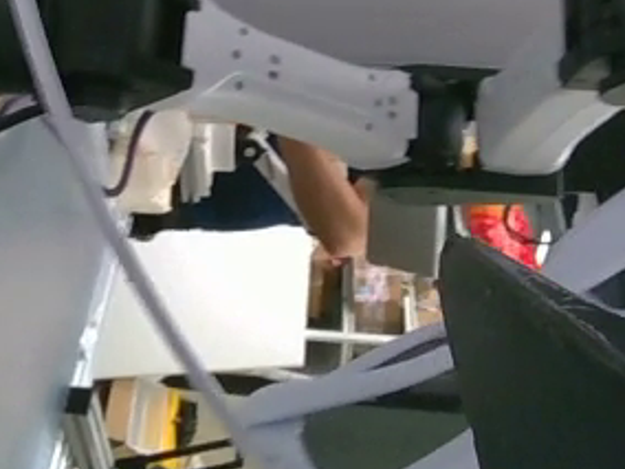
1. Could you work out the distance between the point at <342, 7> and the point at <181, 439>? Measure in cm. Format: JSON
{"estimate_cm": 379.3}
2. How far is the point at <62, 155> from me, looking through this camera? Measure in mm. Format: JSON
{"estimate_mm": 777}
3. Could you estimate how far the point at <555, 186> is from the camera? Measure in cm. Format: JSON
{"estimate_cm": 60.3}
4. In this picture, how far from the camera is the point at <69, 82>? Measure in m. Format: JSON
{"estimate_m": 0.455}
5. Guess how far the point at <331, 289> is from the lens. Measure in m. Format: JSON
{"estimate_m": 4.438}
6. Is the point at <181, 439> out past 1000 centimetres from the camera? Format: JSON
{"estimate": false}
